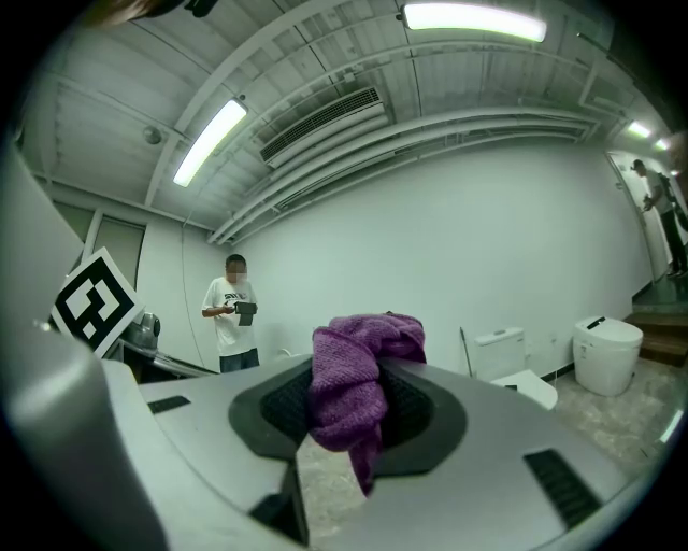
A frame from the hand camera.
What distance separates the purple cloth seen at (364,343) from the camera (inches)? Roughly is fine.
Around 4 in.
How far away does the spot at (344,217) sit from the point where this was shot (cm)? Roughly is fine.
Around 185 cm.
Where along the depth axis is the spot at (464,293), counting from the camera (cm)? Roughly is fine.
Around 125 cm.
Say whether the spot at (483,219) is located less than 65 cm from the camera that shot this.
No.
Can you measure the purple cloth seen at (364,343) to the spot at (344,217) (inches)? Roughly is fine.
Around 75 in.
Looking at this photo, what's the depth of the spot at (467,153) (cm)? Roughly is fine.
Around 132 cm.
